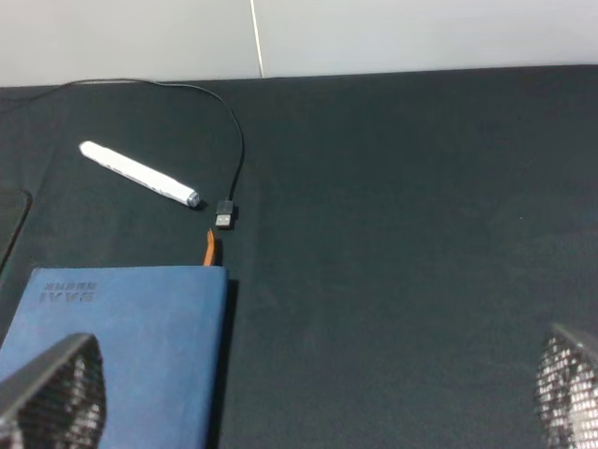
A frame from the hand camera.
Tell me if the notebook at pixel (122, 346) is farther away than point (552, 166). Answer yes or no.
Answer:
no
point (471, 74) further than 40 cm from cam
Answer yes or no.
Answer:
yes
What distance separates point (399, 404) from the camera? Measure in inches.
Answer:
15.3 in
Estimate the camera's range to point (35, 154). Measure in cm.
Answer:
59.3 cm
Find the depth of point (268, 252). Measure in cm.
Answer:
48.4 cm
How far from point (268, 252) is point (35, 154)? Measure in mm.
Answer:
286 mm
